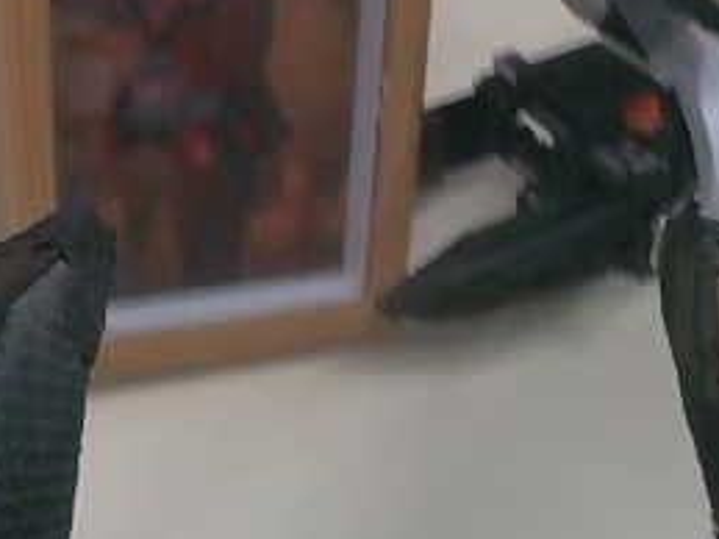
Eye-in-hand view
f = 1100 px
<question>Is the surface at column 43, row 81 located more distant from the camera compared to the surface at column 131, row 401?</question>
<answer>No</answer>
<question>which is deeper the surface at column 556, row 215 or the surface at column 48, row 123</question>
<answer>The surface at column 556, row 215</answer>
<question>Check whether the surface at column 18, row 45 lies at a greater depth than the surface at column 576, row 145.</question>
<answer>No</answer>
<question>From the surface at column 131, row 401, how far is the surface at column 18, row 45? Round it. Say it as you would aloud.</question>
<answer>Ten centimetres</answer>
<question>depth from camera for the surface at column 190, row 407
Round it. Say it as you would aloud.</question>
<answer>Twenty-nine centimetres</answer>
